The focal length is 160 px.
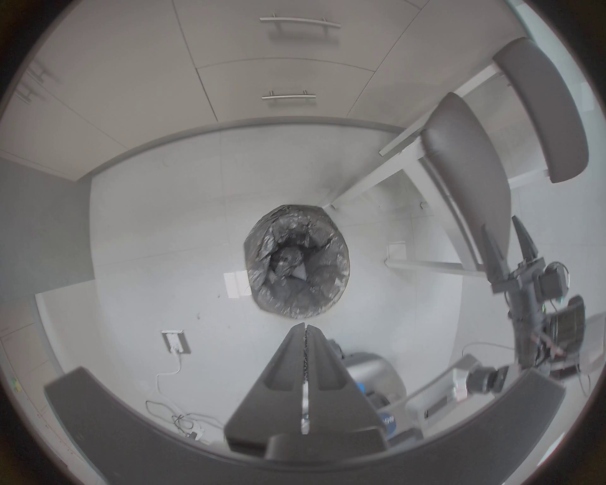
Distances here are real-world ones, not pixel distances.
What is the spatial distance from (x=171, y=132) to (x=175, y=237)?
38.0 cm

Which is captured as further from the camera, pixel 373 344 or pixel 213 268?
pixel 373 344

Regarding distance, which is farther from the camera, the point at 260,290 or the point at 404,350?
the point at 404,350

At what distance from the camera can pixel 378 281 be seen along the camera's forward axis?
2.175 feet

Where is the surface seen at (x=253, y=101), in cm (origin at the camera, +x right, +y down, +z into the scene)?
(-14.5, -41.9, 37.7)

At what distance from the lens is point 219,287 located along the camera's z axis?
54.8 cm

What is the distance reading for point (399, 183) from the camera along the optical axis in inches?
26.57

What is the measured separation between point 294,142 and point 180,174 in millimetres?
467

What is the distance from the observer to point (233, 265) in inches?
21.95

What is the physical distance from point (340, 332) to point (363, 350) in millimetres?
182

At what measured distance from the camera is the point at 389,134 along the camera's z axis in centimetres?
66.5

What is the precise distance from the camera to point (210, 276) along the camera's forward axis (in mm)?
542

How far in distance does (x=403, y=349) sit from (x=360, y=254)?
2.068 feet

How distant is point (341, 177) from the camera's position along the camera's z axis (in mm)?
624

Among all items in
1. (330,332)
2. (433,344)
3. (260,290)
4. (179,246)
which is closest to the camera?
(260,290)

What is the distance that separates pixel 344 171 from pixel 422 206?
0.442m

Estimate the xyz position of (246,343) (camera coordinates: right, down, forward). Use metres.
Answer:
(-0.227, 0.403, 0.567)

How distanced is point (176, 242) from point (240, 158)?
399mm

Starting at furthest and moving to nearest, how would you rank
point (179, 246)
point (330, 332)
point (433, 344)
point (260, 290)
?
point (433, 344)
point (330, 332)
point (179, 246)
point (260, 290)

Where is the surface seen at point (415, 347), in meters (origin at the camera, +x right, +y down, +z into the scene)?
(0.655, 0.611, 0.728)

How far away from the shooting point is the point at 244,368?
1.856 feet

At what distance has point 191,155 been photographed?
517 mm

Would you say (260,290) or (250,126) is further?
(250,126)
